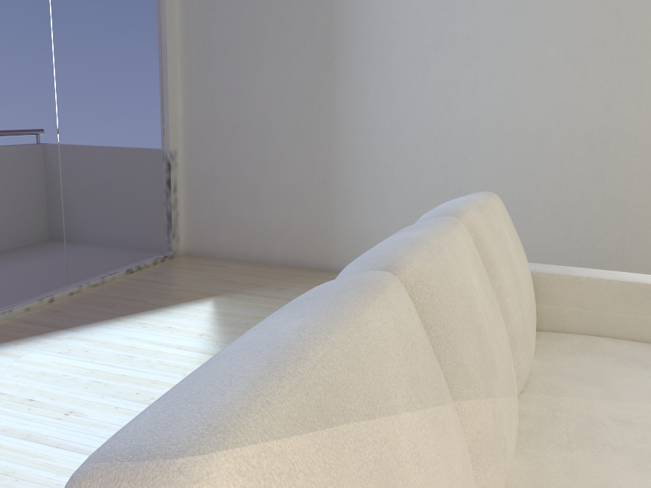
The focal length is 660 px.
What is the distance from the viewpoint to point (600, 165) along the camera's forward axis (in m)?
3.75

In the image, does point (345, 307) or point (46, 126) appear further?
point (46, 126)

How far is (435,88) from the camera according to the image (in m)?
4.00

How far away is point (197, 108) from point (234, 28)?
61 centimetres

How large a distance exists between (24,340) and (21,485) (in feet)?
4.23

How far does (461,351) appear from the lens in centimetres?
115

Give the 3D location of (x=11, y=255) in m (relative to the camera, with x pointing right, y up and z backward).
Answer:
(-1.62, -0.06, -3.44)

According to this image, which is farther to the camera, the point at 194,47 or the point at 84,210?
the point at 194,47

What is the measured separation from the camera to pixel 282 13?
168 inches

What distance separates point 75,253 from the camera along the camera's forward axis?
153 inches

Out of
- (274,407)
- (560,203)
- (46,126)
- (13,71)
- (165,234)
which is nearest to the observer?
(274,407)

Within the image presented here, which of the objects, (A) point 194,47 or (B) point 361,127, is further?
(A) point 194,47

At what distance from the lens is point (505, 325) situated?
5.39 feet

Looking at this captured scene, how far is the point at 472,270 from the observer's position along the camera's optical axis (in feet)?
4.52

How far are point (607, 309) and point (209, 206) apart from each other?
3148 mm

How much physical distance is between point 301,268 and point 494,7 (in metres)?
2.05

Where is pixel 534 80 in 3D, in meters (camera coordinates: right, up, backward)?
(1.20, 0.95, -3.79)

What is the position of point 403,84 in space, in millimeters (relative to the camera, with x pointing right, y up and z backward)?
(479, 986, -4066)

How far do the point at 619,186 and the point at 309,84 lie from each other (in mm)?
1990

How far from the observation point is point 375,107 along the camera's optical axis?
13.6ft

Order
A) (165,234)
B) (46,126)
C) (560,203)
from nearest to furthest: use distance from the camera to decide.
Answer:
(46,126) < (560,203) < (165,234)

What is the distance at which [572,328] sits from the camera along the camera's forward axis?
7.23 feet

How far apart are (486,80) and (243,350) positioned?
349 cm
